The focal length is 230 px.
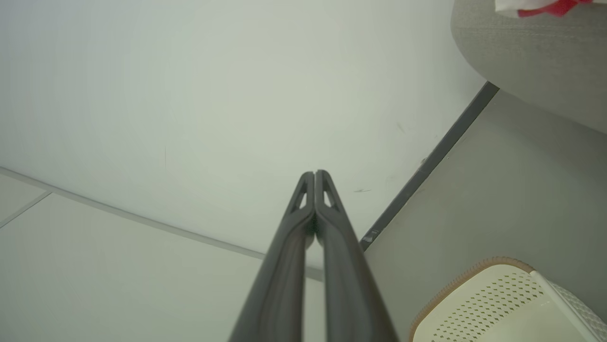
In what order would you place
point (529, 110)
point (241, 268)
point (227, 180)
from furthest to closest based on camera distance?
point (241, 268) > point (227, 180) > point (529, 110)

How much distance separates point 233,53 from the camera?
618 mm

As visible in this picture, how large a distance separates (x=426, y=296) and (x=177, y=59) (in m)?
0.926

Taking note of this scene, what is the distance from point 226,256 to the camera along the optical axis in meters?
1.030

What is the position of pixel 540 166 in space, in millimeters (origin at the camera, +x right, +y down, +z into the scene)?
(496, -47, 487)

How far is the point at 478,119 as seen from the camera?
0.675 metres

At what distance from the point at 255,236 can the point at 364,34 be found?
0.796m

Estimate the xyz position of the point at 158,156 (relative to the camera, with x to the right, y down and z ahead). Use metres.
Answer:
(-0.478, -0.105, 0.755)

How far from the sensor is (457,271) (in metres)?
0.582

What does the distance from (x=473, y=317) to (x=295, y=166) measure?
608 mm

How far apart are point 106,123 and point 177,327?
69.5cm

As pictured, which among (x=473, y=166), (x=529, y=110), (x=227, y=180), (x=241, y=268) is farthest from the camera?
(x=241, y=268)

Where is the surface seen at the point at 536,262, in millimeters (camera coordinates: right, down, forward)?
(441, 142, 441)

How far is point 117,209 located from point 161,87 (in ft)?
1.501

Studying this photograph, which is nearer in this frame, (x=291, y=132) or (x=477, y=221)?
(x=477, y=221)

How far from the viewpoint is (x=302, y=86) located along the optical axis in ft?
2.186

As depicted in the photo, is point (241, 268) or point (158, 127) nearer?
point (158, 127)

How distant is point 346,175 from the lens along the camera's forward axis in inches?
32.74

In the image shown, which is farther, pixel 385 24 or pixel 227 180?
pixel 227 180

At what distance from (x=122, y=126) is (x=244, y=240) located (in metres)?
0.583

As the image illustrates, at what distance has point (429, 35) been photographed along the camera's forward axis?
1.987 ft

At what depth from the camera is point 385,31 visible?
597 mm

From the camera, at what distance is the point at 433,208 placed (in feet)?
2.377
